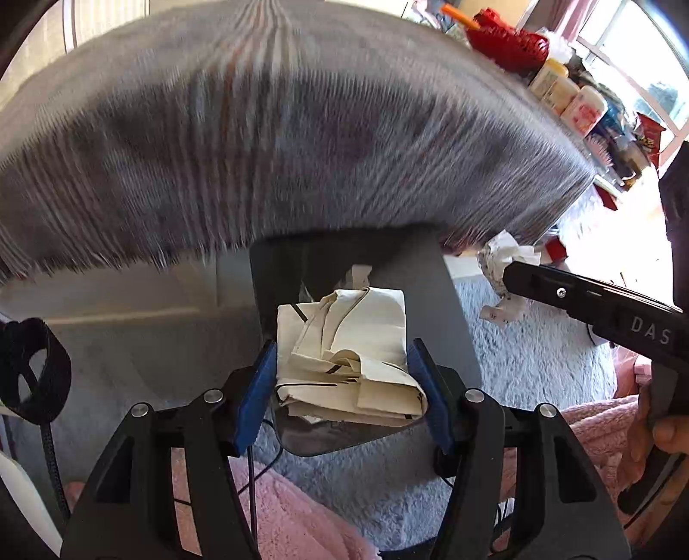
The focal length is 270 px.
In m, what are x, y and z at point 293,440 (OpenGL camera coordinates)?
(-0.037, -0.117, -0.164)

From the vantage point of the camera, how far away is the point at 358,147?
5.46 inches

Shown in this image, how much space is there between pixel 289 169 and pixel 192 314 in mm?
332

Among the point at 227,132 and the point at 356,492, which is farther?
the point at 356,492

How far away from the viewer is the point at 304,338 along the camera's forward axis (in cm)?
10.8

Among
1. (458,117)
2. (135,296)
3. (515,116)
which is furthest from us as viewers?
(135,296)

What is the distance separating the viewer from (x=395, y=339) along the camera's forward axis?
11.4cm

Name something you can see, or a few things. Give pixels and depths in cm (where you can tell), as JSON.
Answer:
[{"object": "dark grey trash bin", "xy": [447, 301], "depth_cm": 24.7}, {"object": "grey plaid cloth", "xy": [301, 128], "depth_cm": 11.6}, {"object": "folded cream paper bag", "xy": [349, 349], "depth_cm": 9.5}, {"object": "red basket", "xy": [507, 39]}]

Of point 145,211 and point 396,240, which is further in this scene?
point 396,240

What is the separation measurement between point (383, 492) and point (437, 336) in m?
0.33

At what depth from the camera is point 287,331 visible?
116 millimetres

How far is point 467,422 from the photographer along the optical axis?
0.204ft

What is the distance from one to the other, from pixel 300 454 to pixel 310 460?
9.53 inches

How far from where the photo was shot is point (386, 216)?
0.726 feet

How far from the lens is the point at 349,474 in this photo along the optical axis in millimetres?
343

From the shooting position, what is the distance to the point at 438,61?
16.5cm

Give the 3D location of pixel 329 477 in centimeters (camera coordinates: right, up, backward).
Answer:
(-2.4, -31.8, -33.4)

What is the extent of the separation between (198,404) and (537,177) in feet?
0.96
